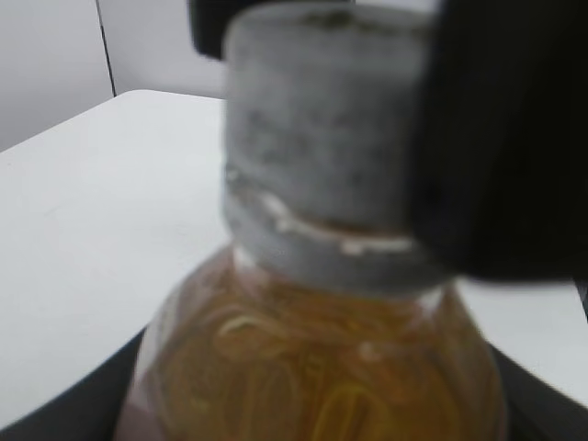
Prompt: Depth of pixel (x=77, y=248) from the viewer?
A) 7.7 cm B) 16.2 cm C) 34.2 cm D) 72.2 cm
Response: C

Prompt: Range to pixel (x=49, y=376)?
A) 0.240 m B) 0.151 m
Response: A

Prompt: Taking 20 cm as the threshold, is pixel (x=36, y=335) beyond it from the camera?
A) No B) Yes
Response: B

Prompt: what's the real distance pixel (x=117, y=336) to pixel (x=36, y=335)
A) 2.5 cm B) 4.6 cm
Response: B

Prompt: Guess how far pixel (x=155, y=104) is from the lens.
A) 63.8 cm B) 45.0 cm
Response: A

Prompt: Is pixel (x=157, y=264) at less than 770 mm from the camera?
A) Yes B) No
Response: A

